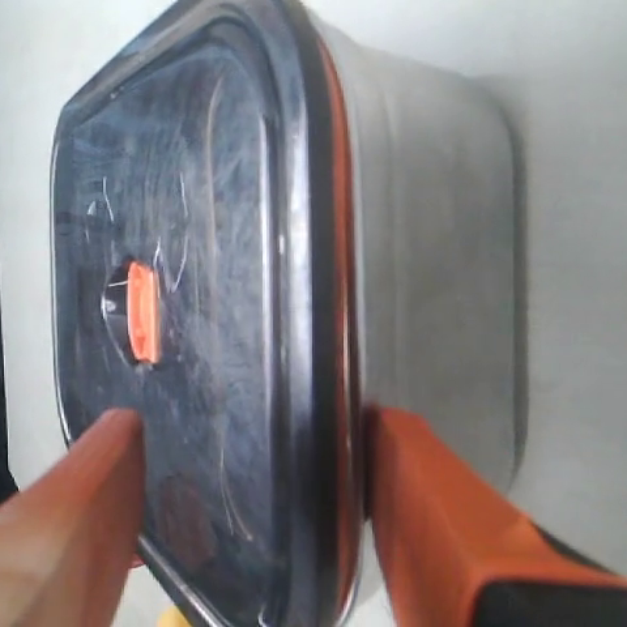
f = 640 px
the shiny steel lunch box at (430, 235) left/right from fingers (millimetres; count right as positive):
37
Up/down (gripper camera) from the tool axis to the shiny steel lunch box at (430, 235):
up
the shiny steel lunch box at (430, 235) distance along gripper axis (millimetres):
35
